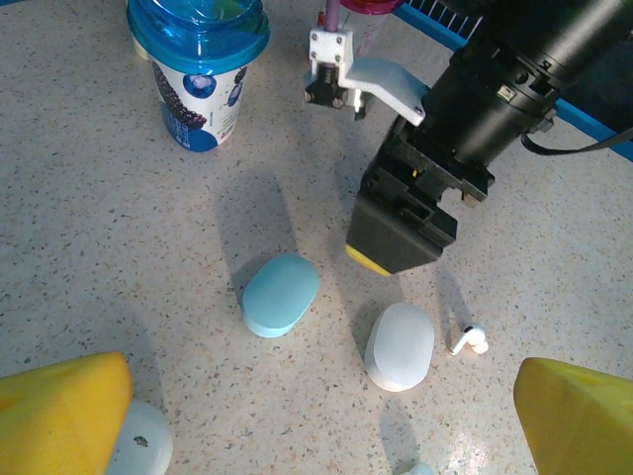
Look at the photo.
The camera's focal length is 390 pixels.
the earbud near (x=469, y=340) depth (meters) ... 0.29
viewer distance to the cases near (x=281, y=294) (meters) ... 0.25
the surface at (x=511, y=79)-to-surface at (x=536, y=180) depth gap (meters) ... 0.25
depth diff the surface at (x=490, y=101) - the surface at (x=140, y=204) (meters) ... -0.09
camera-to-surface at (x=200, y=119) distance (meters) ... 0.29
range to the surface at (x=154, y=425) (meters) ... 0.20
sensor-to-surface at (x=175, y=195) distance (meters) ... 0.30
